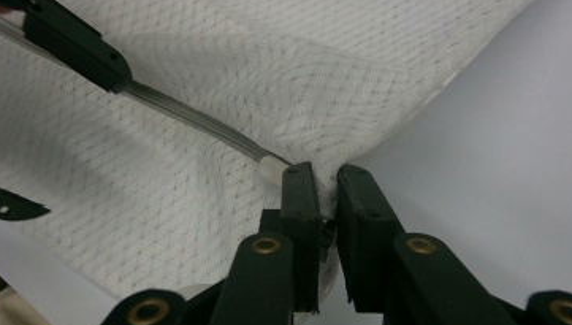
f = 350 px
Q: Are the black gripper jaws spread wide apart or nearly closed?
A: The black gripper jaws are nearly closed.
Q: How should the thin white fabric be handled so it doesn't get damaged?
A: Grip it gently and avoid snagging it.
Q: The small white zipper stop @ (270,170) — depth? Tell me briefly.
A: About 0.138m from the camera.
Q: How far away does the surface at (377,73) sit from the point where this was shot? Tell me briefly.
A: That's 0.148m.
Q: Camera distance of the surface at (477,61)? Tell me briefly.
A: Depth: 0.184m.
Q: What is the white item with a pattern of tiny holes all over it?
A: It is a piece of mesh fabric that looks like a mesh bag.
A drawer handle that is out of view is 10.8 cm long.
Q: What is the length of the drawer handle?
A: 10.8 cm
